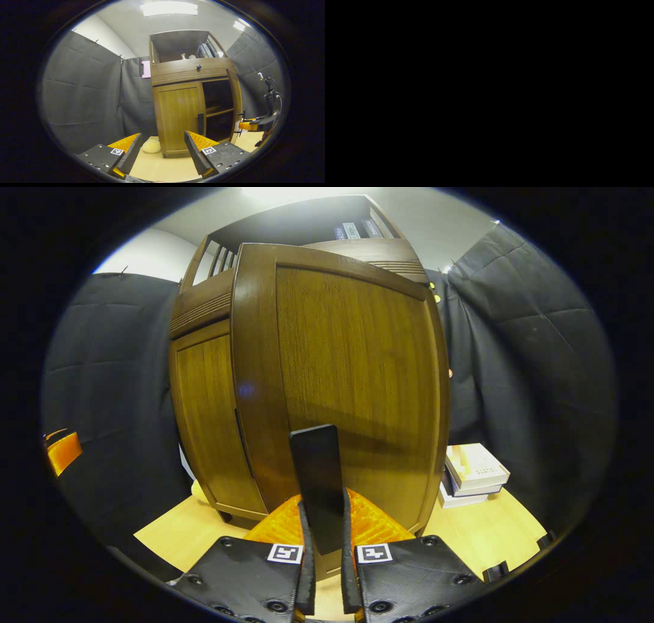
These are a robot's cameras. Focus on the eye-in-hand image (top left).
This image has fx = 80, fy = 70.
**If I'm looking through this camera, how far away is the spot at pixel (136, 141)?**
104 mm.

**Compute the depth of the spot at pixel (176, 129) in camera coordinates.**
379 mm.

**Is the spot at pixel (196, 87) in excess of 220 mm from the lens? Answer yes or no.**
Yes.

